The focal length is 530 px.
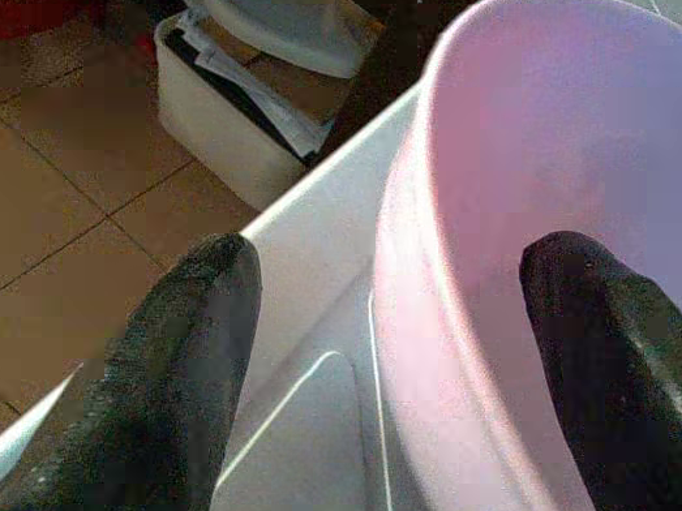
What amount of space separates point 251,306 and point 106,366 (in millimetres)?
40

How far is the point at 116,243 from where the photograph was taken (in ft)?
2.703

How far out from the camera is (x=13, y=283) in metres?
0.757

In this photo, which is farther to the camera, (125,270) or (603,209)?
(125,270)

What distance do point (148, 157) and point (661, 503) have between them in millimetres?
930

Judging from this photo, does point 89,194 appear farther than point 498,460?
Yes

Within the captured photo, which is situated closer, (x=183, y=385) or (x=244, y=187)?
(x=183, y=385)

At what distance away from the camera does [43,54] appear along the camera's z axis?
35.88 inches

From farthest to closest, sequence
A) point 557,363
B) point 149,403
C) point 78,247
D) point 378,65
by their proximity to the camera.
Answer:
point 78,247 > point 378,65 > point 557,363 > point 149,403

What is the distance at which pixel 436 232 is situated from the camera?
0.069 m

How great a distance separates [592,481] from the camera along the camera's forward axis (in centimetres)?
7.6

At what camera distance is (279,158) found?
2.516 ft

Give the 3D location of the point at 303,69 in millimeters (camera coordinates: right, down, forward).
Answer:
(-55, -271, 759)

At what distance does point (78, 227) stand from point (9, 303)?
142mm

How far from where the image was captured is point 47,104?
87.9 cm

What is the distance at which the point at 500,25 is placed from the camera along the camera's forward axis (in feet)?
0.347

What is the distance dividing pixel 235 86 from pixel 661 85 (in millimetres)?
674

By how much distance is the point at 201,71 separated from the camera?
0.752 metres

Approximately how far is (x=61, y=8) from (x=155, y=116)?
215 millimetres

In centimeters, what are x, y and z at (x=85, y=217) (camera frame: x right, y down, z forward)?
(-39.6, -6.0, 82.7)

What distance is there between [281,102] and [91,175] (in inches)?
13.92

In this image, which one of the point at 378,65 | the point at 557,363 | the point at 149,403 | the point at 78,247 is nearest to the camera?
the point at 149,403

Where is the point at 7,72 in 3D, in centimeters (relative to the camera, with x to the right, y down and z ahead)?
(-55.8, -30.7, 88.1)
